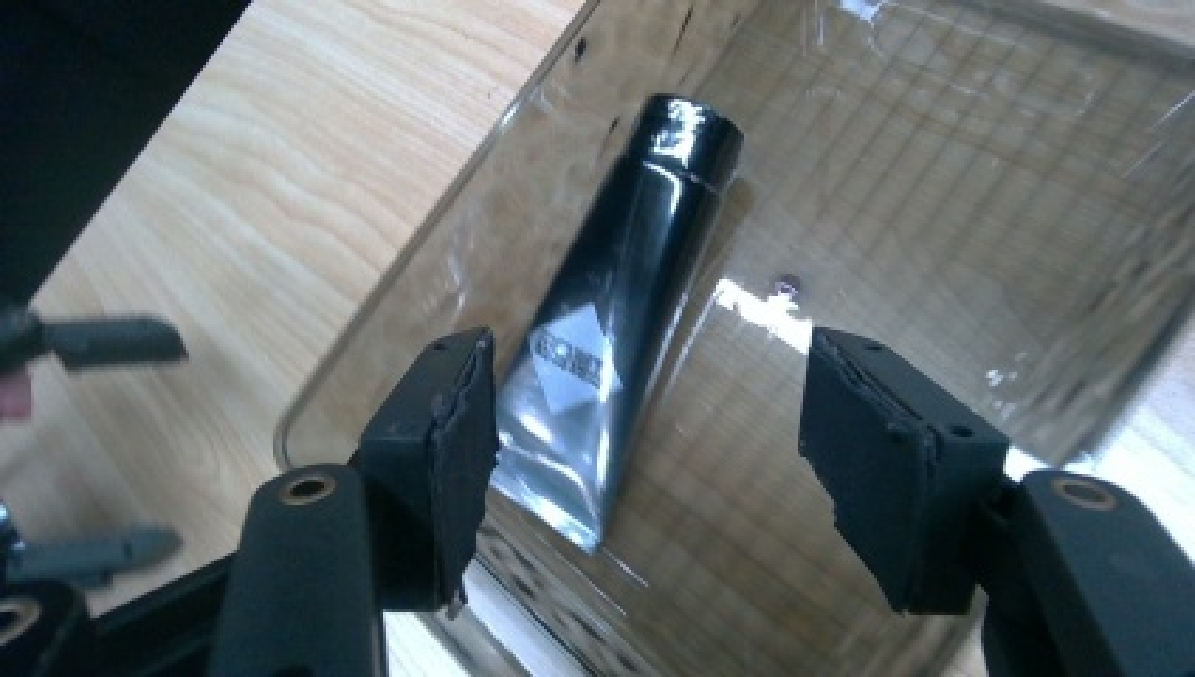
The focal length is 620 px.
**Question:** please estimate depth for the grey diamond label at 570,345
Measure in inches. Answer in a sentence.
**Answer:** The depth of the grey diamond label at 570,345 is 7.8 inches.

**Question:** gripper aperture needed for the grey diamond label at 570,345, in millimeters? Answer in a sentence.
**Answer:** To fit around the grey diamond label at 570,345, the fingers should spread 27 millimeters.

